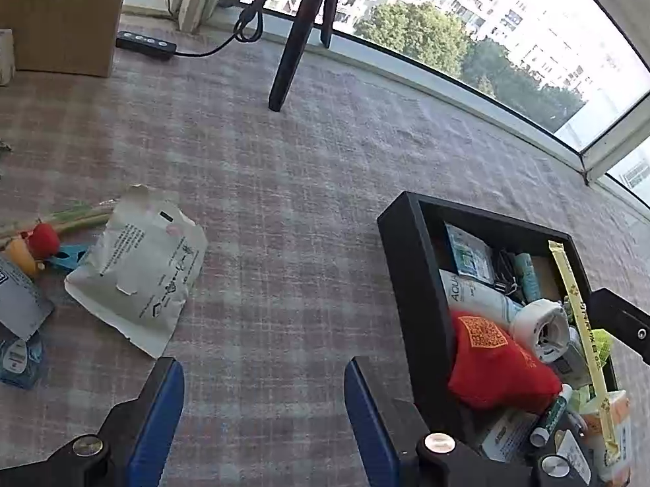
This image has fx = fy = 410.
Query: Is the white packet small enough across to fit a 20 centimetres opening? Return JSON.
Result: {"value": true}
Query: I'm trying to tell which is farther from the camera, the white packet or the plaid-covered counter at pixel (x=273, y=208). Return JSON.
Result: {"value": "plaid-covered counter"}
